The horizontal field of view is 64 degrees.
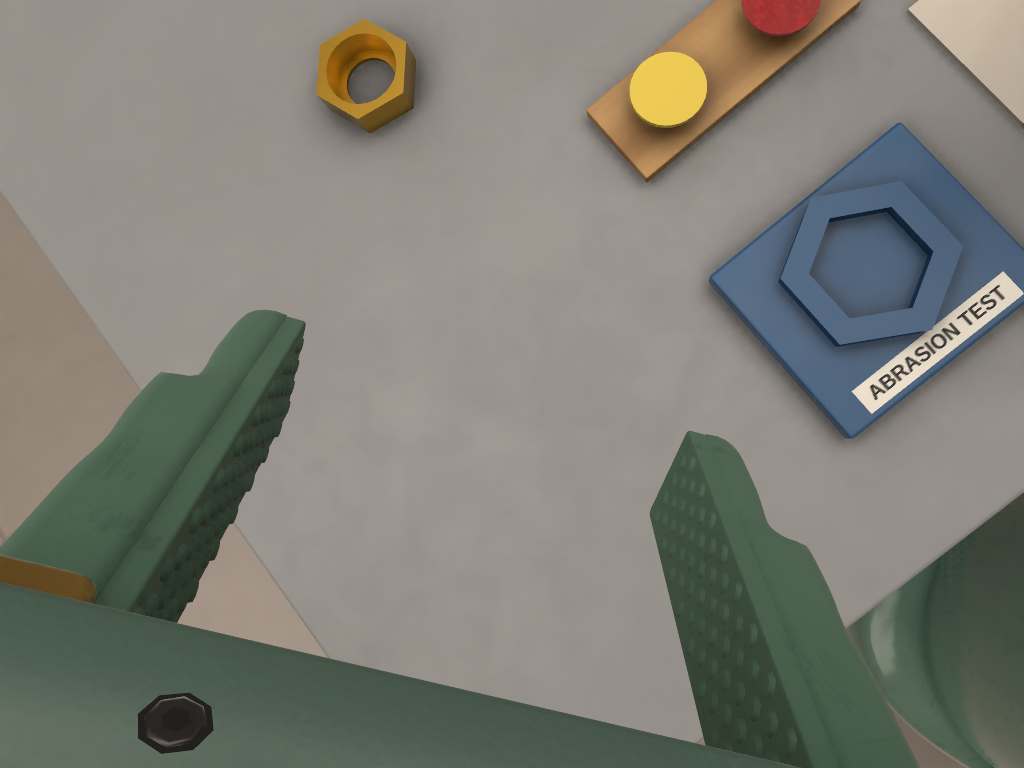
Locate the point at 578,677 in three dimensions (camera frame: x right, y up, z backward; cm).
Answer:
(3.4, -14.8, -41.7)

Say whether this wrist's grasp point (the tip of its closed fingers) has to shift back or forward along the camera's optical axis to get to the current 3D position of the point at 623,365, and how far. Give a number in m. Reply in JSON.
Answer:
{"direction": "forward", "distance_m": 0.275}

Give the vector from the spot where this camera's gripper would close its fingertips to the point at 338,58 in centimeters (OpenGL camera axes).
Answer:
(-9.1, 18.6, -30.3)

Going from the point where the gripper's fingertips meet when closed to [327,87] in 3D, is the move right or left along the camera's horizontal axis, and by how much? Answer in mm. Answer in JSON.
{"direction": "left", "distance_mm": 95}

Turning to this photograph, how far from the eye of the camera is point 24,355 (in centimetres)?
143.8

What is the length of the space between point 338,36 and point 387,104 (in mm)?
48

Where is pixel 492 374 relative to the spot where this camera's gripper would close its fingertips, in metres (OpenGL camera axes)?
(-0.006, 0.012, -0.285)

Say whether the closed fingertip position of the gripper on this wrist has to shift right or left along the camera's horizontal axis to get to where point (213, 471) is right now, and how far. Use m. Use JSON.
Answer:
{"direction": "left", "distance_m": 0.032}

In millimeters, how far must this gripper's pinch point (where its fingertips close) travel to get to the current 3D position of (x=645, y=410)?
281

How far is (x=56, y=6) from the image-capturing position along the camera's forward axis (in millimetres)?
499

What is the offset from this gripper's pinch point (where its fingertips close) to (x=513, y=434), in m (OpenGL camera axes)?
(0.005, -0.020, -0.281)

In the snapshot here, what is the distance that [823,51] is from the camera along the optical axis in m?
0.426

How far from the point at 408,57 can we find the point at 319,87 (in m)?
0.051

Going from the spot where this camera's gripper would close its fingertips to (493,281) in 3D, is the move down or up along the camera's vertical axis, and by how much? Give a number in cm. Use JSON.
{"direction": "up", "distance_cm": 6.2}

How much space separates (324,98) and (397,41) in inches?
1.95

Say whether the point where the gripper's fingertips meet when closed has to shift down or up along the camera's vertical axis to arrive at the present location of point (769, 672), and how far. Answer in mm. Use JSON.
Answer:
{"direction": "down", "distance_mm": 28}

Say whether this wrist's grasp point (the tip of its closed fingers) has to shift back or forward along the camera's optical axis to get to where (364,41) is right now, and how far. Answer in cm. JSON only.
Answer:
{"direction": "forward", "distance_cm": 30.1}

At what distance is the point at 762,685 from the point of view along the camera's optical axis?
10.1 centimetres

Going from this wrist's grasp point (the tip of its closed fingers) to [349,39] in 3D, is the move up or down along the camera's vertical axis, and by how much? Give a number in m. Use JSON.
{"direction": "up", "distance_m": 0.194}

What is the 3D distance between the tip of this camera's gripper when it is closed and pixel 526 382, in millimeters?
282
